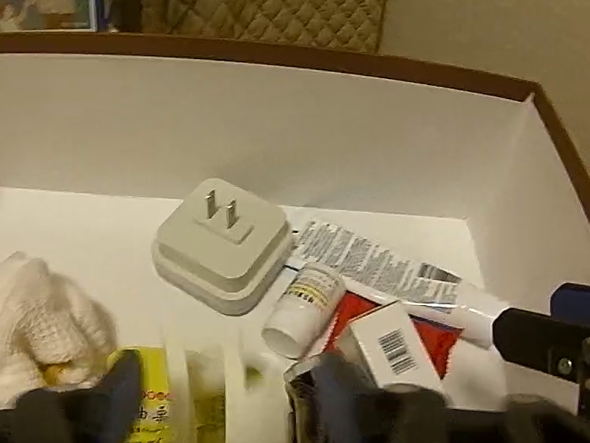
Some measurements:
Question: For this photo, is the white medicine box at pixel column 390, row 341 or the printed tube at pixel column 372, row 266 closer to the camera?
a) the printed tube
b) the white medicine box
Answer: b)

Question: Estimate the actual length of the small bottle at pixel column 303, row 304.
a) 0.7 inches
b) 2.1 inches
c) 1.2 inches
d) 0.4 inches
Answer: b)

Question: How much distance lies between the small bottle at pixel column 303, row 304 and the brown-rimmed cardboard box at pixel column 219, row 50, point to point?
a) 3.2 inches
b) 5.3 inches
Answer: b)

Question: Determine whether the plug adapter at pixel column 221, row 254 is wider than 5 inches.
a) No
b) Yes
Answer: a)

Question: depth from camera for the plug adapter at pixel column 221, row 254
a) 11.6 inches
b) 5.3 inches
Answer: a)

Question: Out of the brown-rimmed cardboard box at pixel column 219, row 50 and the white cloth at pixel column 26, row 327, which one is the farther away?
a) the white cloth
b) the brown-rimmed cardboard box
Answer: b)

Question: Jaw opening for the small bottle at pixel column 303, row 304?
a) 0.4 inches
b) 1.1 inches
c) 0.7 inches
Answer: b)

